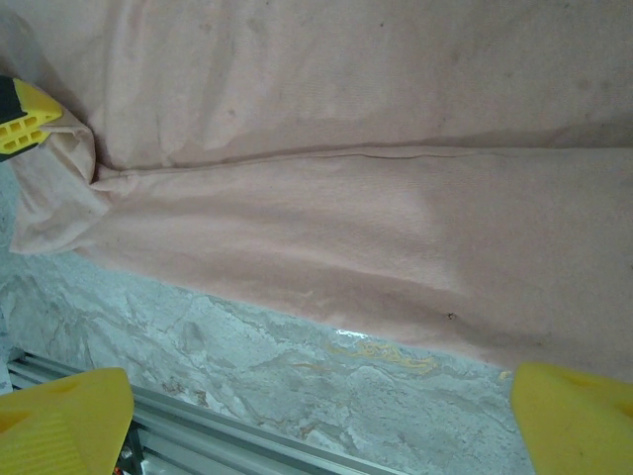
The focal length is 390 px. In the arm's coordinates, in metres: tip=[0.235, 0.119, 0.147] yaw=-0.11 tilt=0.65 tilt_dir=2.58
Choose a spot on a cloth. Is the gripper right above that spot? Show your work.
Cloth: at (271, 172)
Going straight down, the gripper lands at: (465, 265)
Error right in the picture ~ -0.127 m
Error up in the picture ~ 0.050 m
Picture right, in the arm's axes = (cos(yaw), sin(yaw)) = (cos(-0.11), sin(-0.11)) = (0.994, -0.110)
Picture up, in the arm's axes = (-sin(yaw), cos(yaw)) = (0.110, 0.994)
Move = error right * picture right + error up * picture up = -0.127 * (0.994, -0.110) + 0.050 * (0.110, 0.994) = (-0.121, 0.064) m
New position = tip + move = (0.235, 0.119) + (-0.121, 0.064) = (0.114, 0.183) m
Distance to move = sqrt((-0.121)**2 + 0.064**2) = 0.137 m
Lined up (within 0.02 m)? 0.137 >= 0.02, so no
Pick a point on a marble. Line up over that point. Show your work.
Marble: at (407, 410)
Going straight down, the gripper lands at: (465, 265)
Error right in the picture ~ -0.031 m
Error up in the picture ~ -0.098 m
Picture right, in the arm's axes = (cos(yaw), sin(yaw)) = (cos(-0.11), sin(-0.11)) = (0.994, -0.110)
Picture up, in the arm's axes = (-sin(yaw), cos(yaw)) = (0.110, 0.994)
Move = error right * picture right + error up * picture up = -0.031 * (0.994, -0.110) + (-0.098) * (0.110, 0.994) = (-0.042, -0.094) m
New position = tip + move = (0.235, 0.119) + (-0.042, -0.094) = (0.193, 0.025) m
Distance to move = sqrt((-0.042)**2 + (-0.094)**2) = 0.103 m
Already lined up (within 0.02 m)? 0.103 >= 0.02, so no
